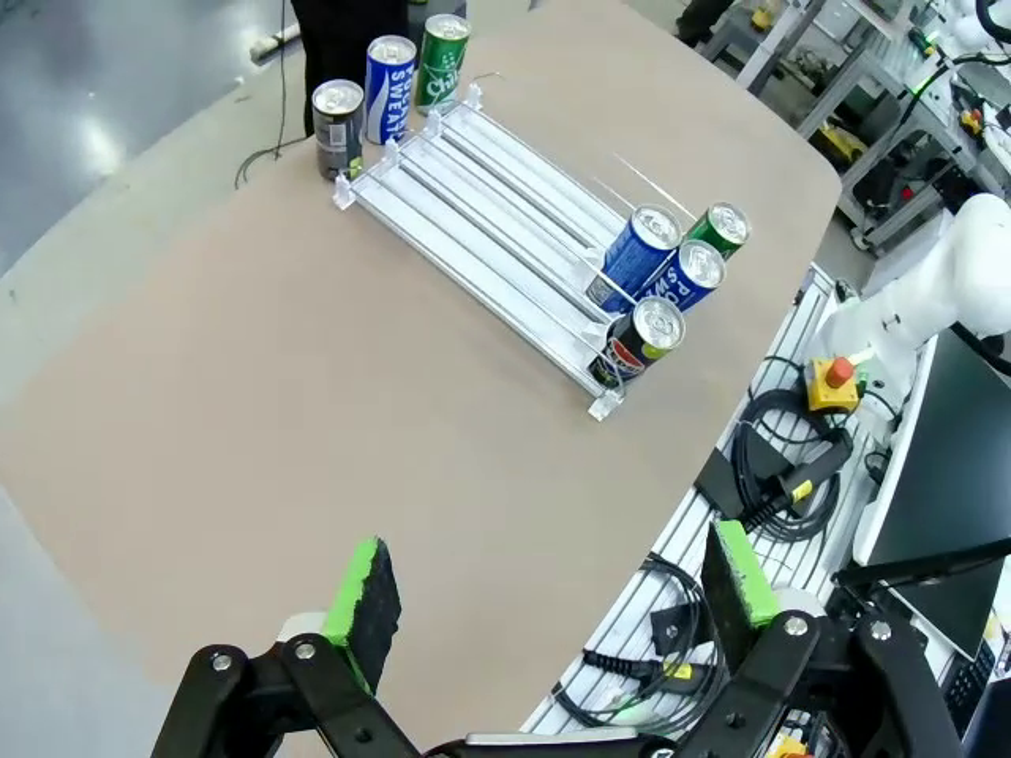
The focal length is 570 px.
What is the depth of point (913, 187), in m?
1.99
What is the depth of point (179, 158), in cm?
155.1
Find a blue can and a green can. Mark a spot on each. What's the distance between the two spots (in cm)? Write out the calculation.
Blue can: pixel (697, 269), depth ~ 50.3 cm
Green can: pixel (724, 228), depth ~ 52.9 cm
Difference across the image ~ 6.4 cm
Depth difference = 52.9 - 50.3 = 2.6 cm
Distance = sqrt(difference across the image**2 + depth difference**2) = sqrt(6.4**2 + 2.6**2) = 6.9 cm
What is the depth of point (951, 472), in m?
0.79
